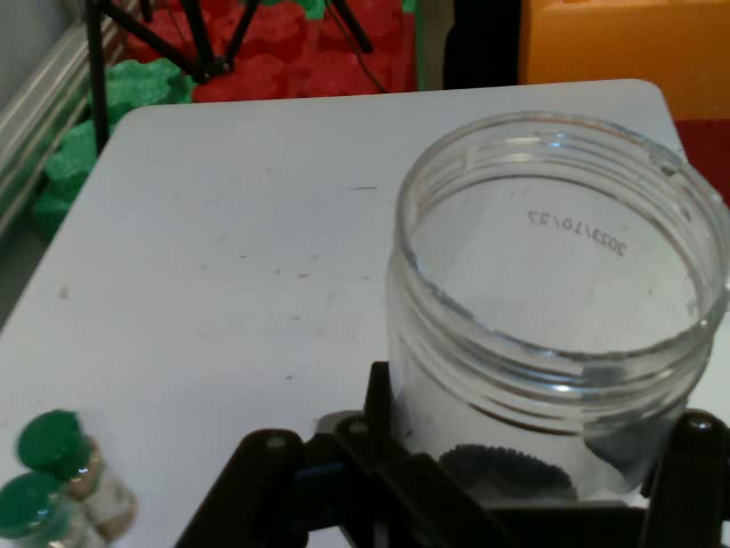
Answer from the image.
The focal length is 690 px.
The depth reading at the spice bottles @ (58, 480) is 14.7 in.
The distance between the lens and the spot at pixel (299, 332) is 21.6 in.
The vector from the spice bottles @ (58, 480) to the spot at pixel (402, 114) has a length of 20.0 in.
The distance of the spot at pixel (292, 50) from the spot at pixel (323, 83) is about 5.8 in.
